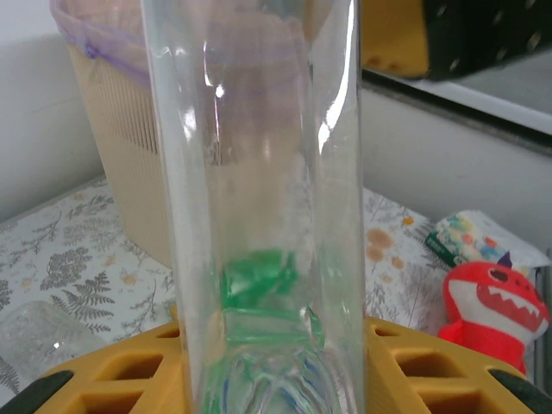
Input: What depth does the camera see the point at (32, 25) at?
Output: 45.0 centimeters
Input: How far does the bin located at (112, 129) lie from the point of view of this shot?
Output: 35.2 centimeters
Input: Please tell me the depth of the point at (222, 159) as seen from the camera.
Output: 7.6 centimeters
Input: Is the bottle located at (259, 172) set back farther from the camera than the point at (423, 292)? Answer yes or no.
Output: no
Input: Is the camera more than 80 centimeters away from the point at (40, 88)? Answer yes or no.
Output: no
